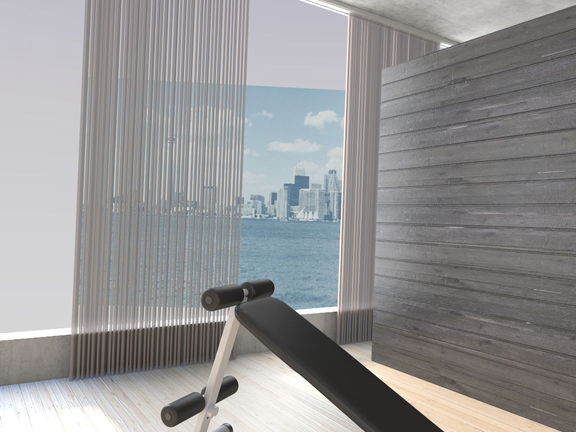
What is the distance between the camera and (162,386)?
9.64 feet

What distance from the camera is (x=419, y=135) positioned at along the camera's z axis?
11.0 feet

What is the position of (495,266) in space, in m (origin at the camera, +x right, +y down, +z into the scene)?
(1.18, 0.29, 2.83)

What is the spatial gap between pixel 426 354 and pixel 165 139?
2199 millimetres

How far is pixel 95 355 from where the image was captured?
3075 millimetres

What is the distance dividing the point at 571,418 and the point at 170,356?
2.33 metres

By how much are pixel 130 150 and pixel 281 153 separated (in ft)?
98.4

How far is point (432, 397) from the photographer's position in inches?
115

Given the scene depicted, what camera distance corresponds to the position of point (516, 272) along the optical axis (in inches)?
107

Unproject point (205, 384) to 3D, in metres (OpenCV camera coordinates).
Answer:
(-0.50, 1.01, 3.00)

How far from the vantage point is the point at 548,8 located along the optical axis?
3.96 m

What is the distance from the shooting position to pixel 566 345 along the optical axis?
2488 mm

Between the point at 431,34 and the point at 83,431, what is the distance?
4.17m

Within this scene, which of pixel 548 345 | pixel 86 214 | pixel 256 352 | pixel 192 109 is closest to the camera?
pixel 548 345

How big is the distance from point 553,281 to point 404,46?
2.67 metres

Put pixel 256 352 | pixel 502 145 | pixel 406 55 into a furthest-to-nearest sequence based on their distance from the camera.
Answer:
pixel 406 55
pixel 256 352
pixel 502 145

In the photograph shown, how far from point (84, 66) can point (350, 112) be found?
207 cm

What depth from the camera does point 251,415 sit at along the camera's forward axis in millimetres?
2545

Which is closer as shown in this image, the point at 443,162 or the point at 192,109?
the point at 443,162

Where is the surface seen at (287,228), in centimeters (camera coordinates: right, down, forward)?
(-6, 80, 3287)

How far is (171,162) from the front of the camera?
3.29 meters

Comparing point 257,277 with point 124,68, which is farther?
point 257,277

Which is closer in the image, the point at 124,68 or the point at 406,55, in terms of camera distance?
the point at 124,68
